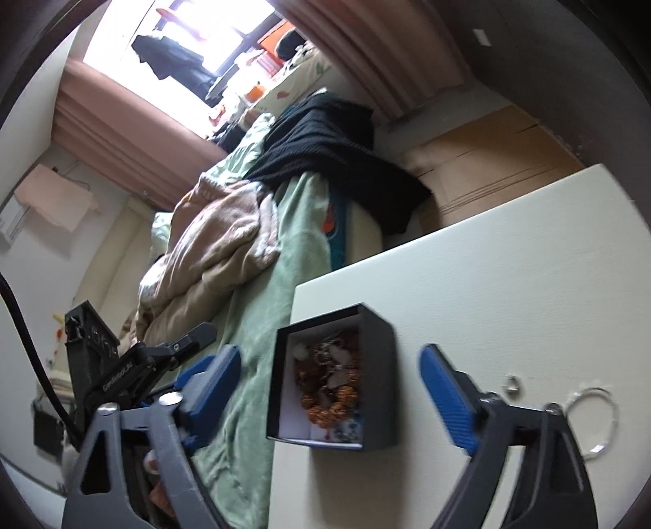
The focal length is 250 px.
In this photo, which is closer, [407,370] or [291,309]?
[407,370]

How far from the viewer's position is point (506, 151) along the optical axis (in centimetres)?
67.1

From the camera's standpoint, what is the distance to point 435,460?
0.144 m

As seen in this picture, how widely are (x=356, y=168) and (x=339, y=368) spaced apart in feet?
1.936

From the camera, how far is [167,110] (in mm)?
1215

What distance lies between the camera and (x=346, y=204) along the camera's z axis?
0.688 m

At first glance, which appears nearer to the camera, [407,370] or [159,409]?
[159,409]

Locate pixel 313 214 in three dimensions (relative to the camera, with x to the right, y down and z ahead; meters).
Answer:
(-0.033, -0.137, 0.509)

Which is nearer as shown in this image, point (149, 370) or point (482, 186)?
point (149, 370)

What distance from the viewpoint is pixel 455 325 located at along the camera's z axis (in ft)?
0.626

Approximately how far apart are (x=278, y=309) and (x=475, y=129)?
1109 millimetres

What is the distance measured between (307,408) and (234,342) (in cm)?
24.1

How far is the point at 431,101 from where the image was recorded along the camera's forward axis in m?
1.113

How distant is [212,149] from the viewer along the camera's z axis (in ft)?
4.805

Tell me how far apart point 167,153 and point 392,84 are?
62.47 inches

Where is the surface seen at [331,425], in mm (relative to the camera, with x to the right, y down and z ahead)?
(2, 127, 194)

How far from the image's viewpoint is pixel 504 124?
0.713 meters

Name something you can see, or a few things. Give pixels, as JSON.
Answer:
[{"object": "ring", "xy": [592, 423]}]
